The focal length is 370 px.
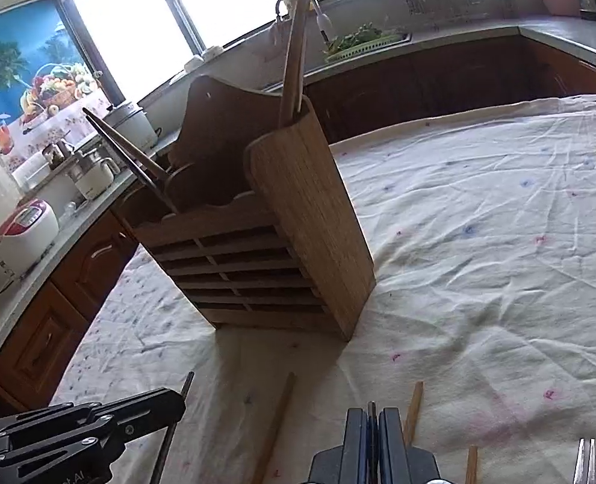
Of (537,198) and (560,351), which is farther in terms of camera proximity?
(537,198)

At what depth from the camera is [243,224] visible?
0.20m

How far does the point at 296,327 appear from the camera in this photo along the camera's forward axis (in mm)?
269

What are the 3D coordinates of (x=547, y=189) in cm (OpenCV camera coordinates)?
(20.8, -5.6, 26.5)

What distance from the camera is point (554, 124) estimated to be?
0.35 m

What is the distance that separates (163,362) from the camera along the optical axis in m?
0.32

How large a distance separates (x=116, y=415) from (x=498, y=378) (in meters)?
0.20

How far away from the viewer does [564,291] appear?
182mm

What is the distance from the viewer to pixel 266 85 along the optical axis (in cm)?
172.5

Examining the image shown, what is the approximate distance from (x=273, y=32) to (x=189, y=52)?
63.4 cm

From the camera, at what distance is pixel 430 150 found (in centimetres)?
41.1

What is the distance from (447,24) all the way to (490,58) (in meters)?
0.38

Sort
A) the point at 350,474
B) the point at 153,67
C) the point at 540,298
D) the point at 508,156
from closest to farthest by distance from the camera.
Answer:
the point at 350,474 < the point at 540,298 < the point at 508,156 < the point at 153,67

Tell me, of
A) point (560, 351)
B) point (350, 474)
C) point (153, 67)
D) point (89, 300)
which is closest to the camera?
point (350, 474)

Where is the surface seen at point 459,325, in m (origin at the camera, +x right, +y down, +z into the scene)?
(0.096, 0.048, 0.202)

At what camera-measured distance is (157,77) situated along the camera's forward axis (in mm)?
2075

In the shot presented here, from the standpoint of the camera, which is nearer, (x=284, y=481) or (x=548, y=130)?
(x=284, y=481)

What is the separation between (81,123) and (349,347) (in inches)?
90.51

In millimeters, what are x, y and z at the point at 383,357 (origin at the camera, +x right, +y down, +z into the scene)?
(51, 69, 212)

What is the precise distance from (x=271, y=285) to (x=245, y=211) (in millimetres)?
58

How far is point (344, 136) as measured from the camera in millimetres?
1281

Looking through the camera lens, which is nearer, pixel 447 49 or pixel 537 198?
pixel 537 198

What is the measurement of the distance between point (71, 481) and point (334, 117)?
1.28m
